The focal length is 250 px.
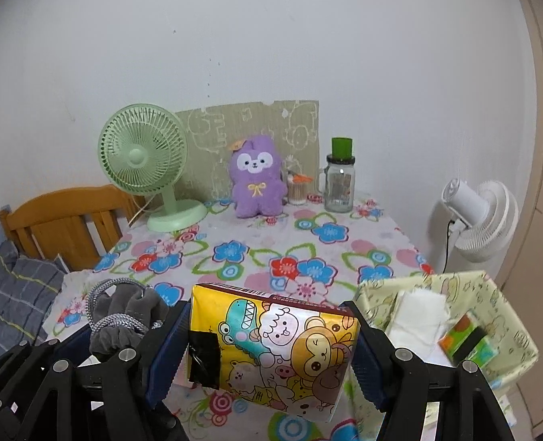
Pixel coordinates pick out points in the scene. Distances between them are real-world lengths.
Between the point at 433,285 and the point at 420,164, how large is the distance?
0.617 metres

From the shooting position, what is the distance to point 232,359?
0.302 feet

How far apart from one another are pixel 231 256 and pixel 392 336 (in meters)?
0.334

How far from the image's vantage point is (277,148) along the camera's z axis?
693 mm

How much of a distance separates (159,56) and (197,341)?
29.75 inches

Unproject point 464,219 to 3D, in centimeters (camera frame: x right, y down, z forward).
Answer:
(61.2, -1.8, 60.9)

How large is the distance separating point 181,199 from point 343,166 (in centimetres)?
49.9

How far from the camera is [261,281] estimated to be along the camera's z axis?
0.406 metres

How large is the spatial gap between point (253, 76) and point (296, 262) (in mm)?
506

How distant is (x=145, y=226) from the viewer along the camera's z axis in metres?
0.624

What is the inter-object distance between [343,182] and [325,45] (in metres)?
0.400

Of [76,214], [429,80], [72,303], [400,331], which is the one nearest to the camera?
[400,331]

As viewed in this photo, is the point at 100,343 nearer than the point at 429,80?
Yes

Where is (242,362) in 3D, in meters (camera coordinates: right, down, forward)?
(-0.012, 0.059, 0.090)

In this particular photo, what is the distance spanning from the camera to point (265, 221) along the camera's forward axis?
1.987 feet

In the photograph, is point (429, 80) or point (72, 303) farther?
point (429, 80)

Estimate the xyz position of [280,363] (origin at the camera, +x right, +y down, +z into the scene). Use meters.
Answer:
(0.004, 0.056, 0.085)

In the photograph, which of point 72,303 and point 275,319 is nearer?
point 275,319

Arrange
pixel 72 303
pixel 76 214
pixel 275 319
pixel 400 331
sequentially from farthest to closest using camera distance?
1. pixel 76 214
2. pixel 72 303
3. pixel 400 331
4. pixel 275 319

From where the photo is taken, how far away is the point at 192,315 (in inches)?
3.96

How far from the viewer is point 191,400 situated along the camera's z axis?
0.217 meters

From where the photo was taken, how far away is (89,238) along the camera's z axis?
0.782 meters

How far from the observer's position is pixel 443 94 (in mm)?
588
